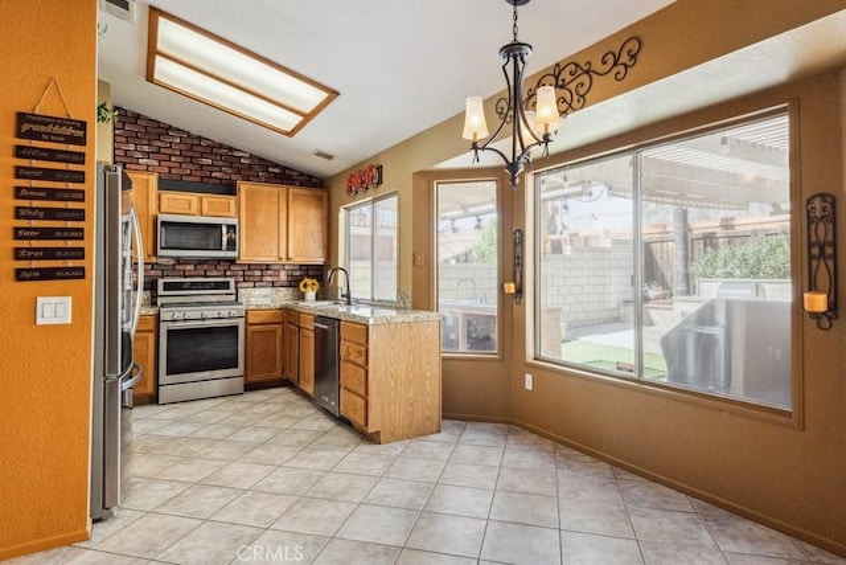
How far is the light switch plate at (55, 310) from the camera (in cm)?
204.3
